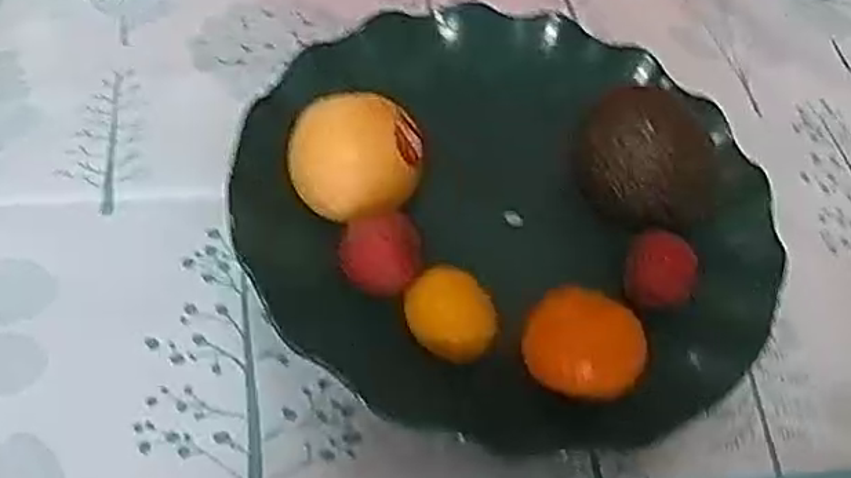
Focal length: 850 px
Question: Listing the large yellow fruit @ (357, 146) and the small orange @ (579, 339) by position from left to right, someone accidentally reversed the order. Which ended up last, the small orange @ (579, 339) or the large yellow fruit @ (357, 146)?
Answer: The large yellow fruit.

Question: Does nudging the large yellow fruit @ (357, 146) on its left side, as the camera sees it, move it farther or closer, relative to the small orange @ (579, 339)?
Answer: Closer.

